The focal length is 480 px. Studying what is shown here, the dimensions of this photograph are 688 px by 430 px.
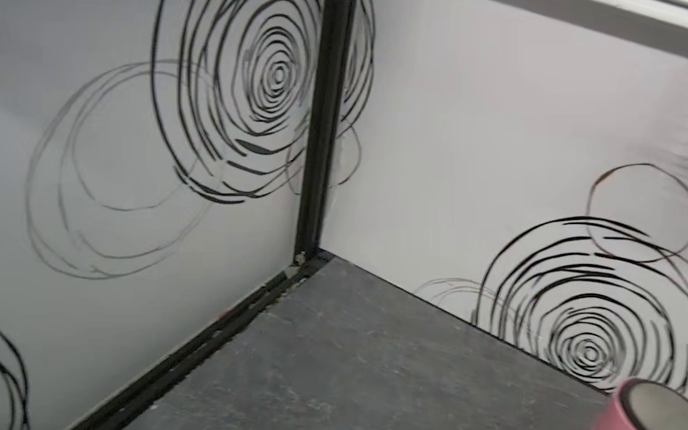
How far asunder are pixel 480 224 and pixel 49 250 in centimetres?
47.6

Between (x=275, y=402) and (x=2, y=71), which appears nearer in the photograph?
(x=2, y=71)

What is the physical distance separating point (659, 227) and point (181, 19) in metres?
0.55

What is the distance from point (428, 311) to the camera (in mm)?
647

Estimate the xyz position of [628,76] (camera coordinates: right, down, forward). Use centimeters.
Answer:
(31.3, -14.2, 49.6)

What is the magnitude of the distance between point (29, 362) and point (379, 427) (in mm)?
313

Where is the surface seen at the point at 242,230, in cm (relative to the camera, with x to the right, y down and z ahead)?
(-12.2, 2.0, 62.8)

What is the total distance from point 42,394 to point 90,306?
0.256ft

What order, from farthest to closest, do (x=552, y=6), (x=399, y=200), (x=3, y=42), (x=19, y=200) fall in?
(x=399, y=200) → (x=552, y=6) → (x=19, y=200) → (x=3, y=42)

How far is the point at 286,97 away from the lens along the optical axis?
61.2cm

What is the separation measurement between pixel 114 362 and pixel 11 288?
14.7cm

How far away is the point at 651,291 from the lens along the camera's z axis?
548 mm

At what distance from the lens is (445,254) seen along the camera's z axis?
26.67 inches

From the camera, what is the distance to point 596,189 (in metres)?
0.55

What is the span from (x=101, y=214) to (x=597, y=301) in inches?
22.18

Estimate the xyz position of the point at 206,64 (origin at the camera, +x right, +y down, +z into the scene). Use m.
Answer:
(-0.127, -0.134, 0.488)

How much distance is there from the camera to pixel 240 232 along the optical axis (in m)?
0.62

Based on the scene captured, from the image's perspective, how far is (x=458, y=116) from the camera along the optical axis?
24.15 inches

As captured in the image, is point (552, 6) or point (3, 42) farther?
point (552, 6)

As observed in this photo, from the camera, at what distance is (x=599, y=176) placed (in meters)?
0.54

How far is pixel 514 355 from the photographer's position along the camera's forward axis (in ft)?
1.97

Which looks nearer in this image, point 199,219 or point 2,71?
point 2,71

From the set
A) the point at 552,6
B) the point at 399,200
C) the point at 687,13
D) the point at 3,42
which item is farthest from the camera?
the point at 399,200
